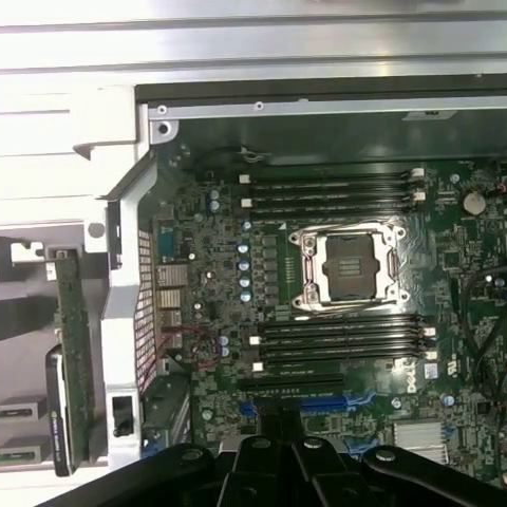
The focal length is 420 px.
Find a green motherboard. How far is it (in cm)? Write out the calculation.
Location: (376, 369)
Endpoints: (328, 166), (335, 437)
Size in the image = √((335 − 328)² + (437 − 166)²) = 271 px
Physical size ≈ 23.6 cm
Distance from the camera = focal length × physical size / size in the image = 420 × 23.6 / 271 = 36.6 cm
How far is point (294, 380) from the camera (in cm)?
35.6
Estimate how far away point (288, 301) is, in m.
0.360
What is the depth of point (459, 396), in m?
0.363
